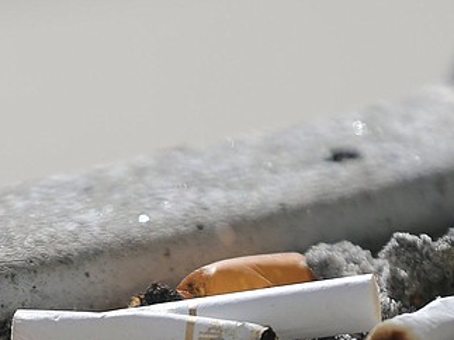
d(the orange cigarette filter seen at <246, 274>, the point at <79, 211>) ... 32 mm
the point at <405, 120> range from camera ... 348 mm
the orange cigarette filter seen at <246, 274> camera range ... 291 mm
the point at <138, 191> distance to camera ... 317 mm
